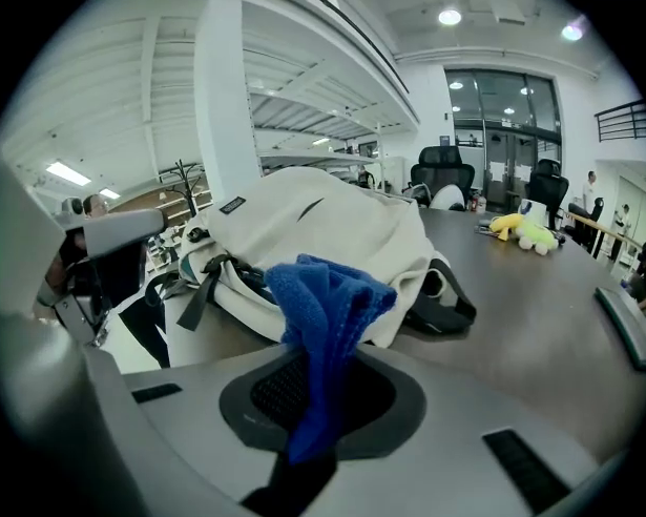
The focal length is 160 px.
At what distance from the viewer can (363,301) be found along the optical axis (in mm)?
80

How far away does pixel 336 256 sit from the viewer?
7.12 inches

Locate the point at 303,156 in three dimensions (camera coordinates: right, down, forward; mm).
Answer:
(-147, -741, 1031)

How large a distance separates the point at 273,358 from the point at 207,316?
17.8 cm

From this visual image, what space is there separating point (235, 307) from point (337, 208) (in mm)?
188

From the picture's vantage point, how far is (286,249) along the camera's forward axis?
188 mm

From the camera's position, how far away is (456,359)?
0.304 ft

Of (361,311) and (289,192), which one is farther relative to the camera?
(289,192)

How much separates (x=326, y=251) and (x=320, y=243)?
0.55 inches

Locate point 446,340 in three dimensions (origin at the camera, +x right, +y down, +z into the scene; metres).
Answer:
(0.113, 0.075, 0.111)

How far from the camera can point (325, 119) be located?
130.4 cm

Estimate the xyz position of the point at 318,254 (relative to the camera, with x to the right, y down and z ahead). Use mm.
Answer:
(-5, -4, 182)

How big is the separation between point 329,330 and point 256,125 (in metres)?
1.82

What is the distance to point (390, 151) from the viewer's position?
442.7 centimetres

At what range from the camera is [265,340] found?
146mm

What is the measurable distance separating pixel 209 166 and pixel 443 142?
5535 mm

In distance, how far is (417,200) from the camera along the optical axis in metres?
1.03

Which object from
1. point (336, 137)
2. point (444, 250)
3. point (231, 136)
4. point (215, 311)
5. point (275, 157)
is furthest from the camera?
point (336, 137)

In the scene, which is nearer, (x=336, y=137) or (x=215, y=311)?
(x=215, y=311)

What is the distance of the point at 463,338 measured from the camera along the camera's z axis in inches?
4.17

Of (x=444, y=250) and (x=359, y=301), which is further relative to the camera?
(x=444, y=250)

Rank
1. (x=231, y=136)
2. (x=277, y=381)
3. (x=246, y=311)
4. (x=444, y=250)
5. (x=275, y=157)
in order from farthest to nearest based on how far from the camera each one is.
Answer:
(x=275, y=157) → (x=231, y=136) → (x=444, y=250) → (x=246, y=311) → (x=277, y=381)

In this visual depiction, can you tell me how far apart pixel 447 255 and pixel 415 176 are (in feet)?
4.12
